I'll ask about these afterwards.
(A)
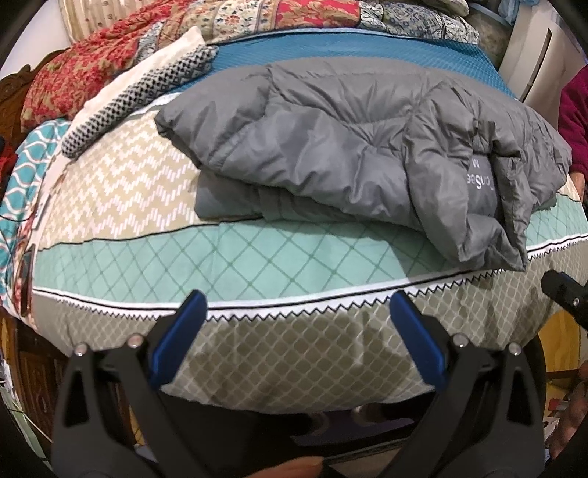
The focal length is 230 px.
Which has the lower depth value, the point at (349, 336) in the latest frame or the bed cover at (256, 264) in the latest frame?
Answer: The point at (349, 336) in the latest frame.
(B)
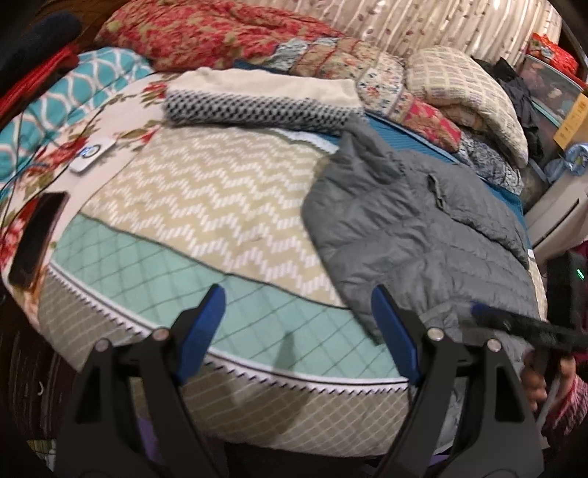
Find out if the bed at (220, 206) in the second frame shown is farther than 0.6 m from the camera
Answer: No.
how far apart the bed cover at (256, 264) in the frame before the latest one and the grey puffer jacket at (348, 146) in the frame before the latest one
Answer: 0.122 m.
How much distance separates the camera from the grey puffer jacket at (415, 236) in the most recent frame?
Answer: 0.251 m.
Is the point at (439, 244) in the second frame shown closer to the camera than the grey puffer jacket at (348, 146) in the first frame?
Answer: No.
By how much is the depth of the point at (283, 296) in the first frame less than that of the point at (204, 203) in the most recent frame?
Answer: 0.071 m.
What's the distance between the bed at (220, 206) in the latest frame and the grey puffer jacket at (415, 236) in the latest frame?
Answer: 0.237 m.
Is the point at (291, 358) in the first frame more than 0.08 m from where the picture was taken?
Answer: Yes.
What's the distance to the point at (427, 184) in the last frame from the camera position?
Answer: 0.418 m.
